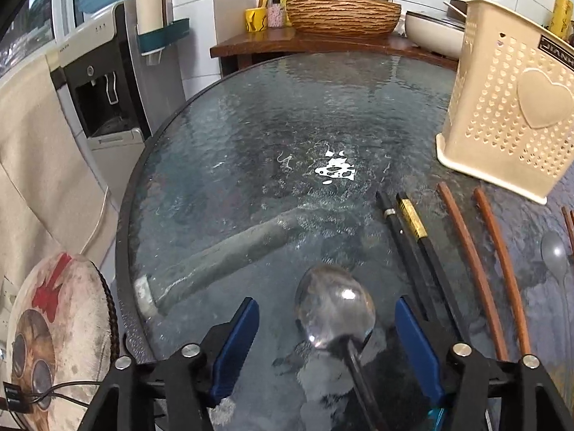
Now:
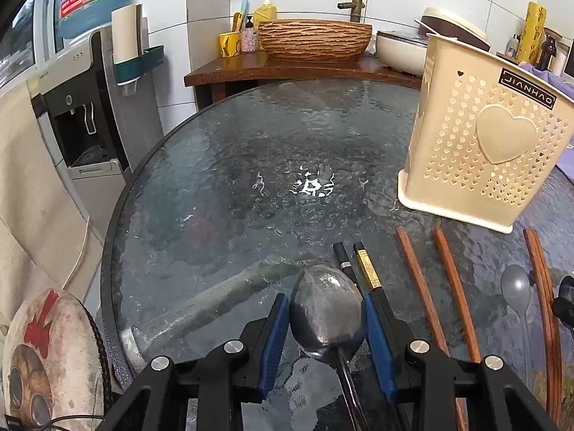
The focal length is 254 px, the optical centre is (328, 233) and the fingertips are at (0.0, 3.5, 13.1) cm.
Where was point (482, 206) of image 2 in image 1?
[520, 172]
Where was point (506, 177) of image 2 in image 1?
[544, 144]
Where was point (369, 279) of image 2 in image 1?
[414, 227]
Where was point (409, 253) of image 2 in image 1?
[453, 206]
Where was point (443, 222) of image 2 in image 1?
[482, 186]
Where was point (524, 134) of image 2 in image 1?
[561, 101]
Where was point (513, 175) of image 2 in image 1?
[550, 142]
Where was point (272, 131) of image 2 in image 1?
[299, 101]
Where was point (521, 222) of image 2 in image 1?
[553, 198]
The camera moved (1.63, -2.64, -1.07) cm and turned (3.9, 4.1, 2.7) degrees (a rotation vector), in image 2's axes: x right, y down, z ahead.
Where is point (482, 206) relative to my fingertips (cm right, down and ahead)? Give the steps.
In image 1: (520, 172)
Lens distortion: too large to triangulate
Depth by eye: about 21.1 cm
Right of the camera: about 14.9 cm
Down from the camera: about -2.7 cm
Offset = (right, down, depth) - fingertips = (14.9, -2.7, 21.1) - (0.0, 3.5, 13.1) = (14.9, -6.2, 8.0) cm
Between the fingers? no
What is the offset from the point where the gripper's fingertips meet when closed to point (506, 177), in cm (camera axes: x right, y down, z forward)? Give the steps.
In image 1: (544, 144)
Lens distortion: too large to triangulate
Depth by eye: about 18.0 cm
Right of the camera: about 15.8 cm
Down from the camera: about -5.0 cm
Offset = (right, down, depth) - fingertips = (15.8, -5.0, 18.0) - (0.0, 3.5, 13.1) = (15.8, -8.5, 4.9) cm
Between the fingers? no
